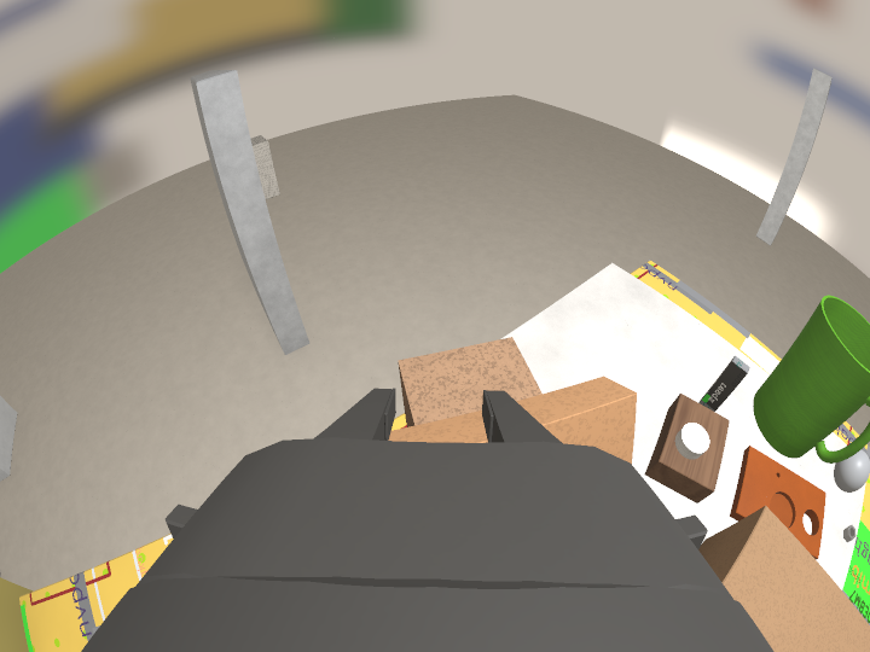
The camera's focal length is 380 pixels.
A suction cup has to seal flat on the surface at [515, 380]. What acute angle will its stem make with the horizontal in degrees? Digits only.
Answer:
90
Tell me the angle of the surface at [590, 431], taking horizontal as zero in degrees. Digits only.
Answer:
56
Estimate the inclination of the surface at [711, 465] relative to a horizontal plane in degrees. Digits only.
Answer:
0
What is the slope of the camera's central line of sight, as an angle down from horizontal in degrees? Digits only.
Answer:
45
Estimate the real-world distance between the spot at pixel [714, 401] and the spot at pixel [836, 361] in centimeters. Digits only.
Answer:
10.7
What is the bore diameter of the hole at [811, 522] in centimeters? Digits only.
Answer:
2.3
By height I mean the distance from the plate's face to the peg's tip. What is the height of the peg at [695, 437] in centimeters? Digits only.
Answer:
0.9
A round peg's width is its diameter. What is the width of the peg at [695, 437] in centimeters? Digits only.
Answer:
2.4
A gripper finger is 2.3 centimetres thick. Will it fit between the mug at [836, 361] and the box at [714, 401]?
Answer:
Yes.
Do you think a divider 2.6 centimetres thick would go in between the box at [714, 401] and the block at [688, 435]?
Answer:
No.
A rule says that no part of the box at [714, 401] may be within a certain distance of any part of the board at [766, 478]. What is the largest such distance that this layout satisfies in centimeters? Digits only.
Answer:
4.3
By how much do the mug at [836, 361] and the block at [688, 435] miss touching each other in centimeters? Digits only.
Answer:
5.5
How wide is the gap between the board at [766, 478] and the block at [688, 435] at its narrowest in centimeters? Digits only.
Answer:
3.1
